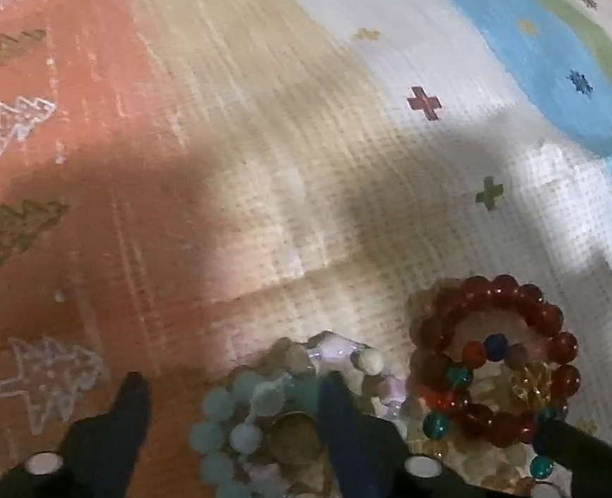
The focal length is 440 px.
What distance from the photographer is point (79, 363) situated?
128 millimetres

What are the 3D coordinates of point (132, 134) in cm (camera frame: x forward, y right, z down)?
(17.1, -7.2, -5.0)

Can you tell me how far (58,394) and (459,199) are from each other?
6.72 inches

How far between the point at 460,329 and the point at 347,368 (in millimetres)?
47

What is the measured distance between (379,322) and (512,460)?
75 mm

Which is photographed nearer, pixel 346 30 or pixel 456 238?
pixel 456 238

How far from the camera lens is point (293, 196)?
0.165m

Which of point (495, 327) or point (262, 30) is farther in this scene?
point (262, 30)

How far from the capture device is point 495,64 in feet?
0.741

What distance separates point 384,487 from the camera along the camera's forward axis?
0.073m

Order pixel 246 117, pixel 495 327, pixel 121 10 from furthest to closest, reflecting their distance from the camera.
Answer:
pixel 121 10 > pixel 246 117 > pixel 495 327

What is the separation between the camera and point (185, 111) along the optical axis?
18.0 centimetres

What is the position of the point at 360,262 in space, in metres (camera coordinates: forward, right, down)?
(0.159, 0.020, 0.005)

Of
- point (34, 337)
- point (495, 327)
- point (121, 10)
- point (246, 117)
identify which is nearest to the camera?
point (34, 337)

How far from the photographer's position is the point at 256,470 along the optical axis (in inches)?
4.84

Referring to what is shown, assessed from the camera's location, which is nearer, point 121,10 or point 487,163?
point 487,163

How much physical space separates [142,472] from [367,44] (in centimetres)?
22.2

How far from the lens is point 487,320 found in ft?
0.517

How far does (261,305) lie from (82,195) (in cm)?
8.3

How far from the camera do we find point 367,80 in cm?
20.0

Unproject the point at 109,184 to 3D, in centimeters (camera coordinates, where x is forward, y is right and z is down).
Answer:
(15.8, -7.6, -2.7)

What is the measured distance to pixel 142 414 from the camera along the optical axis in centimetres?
9.0

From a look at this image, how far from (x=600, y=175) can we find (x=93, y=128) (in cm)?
24.7
